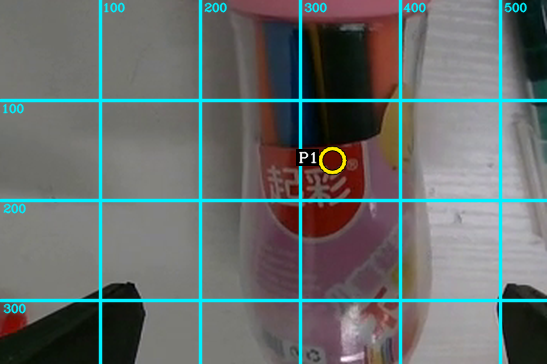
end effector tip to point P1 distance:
39 millimeters
